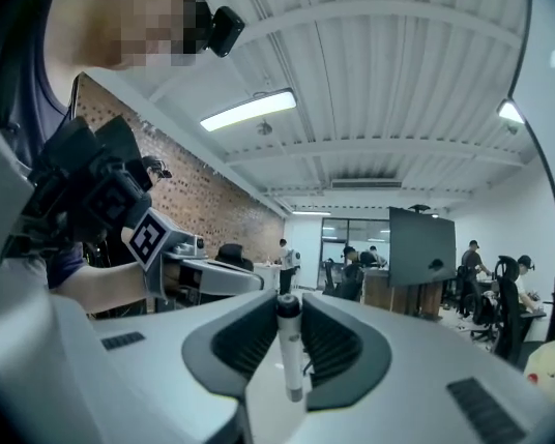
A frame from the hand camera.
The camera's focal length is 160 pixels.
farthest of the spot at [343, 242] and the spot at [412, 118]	The spot at [343, 242].
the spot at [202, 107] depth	1.7 m.
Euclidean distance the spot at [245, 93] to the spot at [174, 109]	1.1 m.
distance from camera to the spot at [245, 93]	1.5 m.
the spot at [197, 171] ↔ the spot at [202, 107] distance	1.0 m.
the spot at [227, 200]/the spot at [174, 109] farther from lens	The spot at [227, 200].
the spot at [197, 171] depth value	2.3 m.
